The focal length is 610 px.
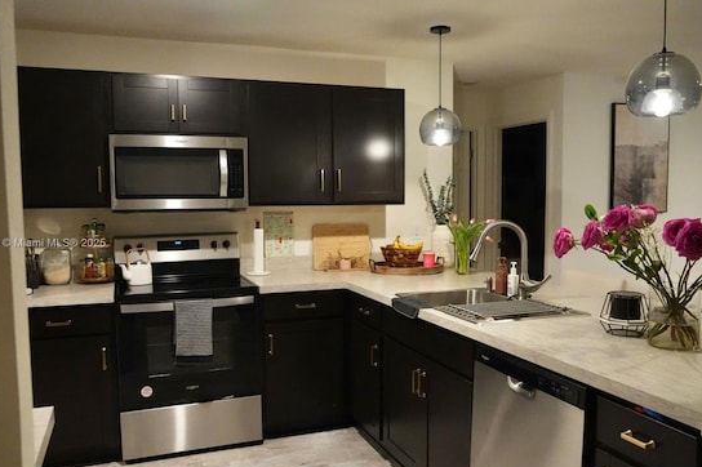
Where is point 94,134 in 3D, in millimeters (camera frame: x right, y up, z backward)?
(-1408, 542, -3354)

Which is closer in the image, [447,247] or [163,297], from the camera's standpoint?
[163,297]

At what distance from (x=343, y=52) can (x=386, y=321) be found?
1.99m

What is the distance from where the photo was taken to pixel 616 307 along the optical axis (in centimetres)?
209

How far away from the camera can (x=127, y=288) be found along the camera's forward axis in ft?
11.2

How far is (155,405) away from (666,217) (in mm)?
4650

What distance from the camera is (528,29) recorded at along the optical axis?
3.64m

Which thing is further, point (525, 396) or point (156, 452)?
point (156, 452)

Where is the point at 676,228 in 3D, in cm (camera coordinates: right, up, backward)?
(99, 1, -185)

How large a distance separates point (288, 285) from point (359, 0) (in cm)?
157

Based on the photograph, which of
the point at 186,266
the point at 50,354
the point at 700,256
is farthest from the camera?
the point at 186,266

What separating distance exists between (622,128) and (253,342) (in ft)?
12.1

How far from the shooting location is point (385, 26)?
3.52 m

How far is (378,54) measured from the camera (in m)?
4.22

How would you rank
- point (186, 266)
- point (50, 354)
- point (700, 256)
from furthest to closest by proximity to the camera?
point (186, 266) → point (50, 354) → point (700, 256)

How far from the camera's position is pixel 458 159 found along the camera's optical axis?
5.83 meters

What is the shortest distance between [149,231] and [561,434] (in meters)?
2.78

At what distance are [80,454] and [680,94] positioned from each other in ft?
10.8

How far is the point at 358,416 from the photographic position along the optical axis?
140 inches

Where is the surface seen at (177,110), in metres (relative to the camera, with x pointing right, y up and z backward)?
(-0.99, 0.70, -3.47)

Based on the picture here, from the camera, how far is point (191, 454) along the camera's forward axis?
3.34m

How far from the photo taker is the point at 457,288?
3.26 metres

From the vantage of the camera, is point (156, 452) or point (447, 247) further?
point (447, 247)
